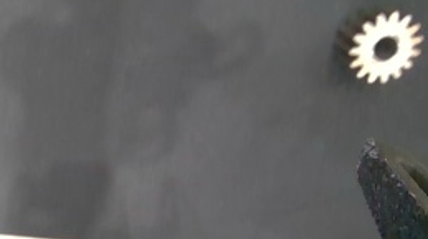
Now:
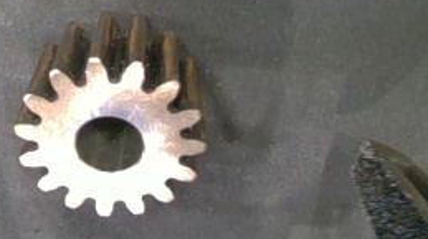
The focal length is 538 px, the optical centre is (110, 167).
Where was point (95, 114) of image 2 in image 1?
[386, 33]
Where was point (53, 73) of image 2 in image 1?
[379, 15]
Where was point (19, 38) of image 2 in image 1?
[341, 9]
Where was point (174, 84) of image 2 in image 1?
[418, 25]
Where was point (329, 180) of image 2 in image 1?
out of view
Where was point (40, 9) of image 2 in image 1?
out of view
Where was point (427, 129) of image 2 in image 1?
out of view
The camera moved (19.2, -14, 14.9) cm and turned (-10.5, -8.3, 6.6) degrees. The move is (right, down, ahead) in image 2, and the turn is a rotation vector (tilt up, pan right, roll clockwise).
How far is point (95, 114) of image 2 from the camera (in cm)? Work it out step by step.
In image 1: (386, 33)
Lens distortion: small
With the camera's turn undone = (386, 33) rotated by (10.5, 8.3, -6.6) degrees = (493, -139)
Disparity in x = 493 - 95 = 398 px
Pixels from centre = 493 - 110 = 383 px
Depth = (focal length * move right - pixels from centre * move ahead) / disparity = (538 * 19.2 - 383 * 14.9) / 398 = (10329.6 - 5706.7) / 398 = 4622.9 / 398 = 11.6 cm
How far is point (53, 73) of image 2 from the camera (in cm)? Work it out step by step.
In image 1: (379, 15)
Lens distortion: small
With the camera's turn undone = (379, 15) rotated by (10.5, 8.3, -6.6) degrees = (484, -161)
Disparity in x = 484 - 53 = 431 px
Pixels from centre = 484 - 110 = 374 px
Depth = (focal length * move right - pixels from centre * move ahead) / disparity = (538 * 19.2 - 374 * 14.9) / 431 = (10329.6 - 5572.6) / 431 = 4757 / 431 = 11.0 cm
